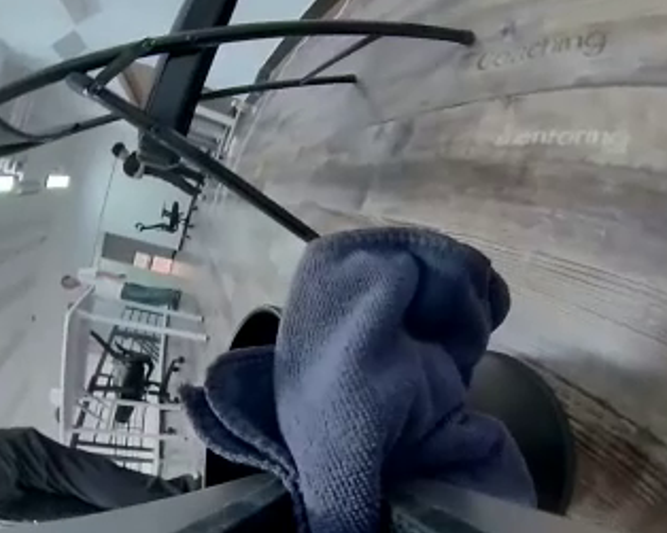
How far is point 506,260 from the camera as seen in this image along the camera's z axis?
0.338m

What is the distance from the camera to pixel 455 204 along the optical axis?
16.92 inches

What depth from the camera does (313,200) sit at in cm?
88.5

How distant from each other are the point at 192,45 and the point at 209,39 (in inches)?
0.87

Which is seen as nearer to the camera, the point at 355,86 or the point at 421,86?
the point at 421,86

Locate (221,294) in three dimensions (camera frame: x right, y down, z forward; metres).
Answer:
(-0.612, 0.143, 1.701)

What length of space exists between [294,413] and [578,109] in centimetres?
42.0

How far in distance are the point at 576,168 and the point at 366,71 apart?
2.284 feet

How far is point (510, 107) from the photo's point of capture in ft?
1.264

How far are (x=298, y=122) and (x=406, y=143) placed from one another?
82.2 cm

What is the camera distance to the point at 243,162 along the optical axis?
7.350 ft

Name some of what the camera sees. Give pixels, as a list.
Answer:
- cloth (366, 391)

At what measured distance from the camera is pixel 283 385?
87 millimetres

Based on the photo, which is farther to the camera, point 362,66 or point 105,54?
point 362,66

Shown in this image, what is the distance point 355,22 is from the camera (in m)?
0.410

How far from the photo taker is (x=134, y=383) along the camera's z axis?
2257 mm

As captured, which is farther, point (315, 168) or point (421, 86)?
point (315, 168)

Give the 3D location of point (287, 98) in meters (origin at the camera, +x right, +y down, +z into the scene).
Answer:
(-0.226, -0.857, 1.567)
